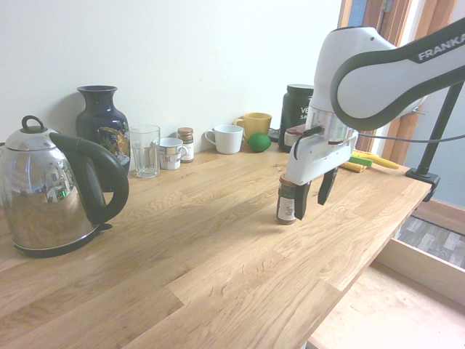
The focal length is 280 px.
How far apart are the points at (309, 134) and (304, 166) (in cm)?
5.8
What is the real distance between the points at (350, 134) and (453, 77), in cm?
21.0
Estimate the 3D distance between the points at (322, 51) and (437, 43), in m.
0.19
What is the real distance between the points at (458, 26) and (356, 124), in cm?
14.1
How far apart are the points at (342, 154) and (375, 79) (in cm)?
25.8
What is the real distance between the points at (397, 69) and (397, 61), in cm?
0.9
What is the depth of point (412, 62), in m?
0.32
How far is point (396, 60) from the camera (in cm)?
33.1
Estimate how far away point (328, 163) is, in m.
0.55
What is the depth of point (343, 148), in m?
0.58
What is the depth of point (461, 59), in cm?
29.7
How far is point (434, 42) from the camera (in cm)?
30.6
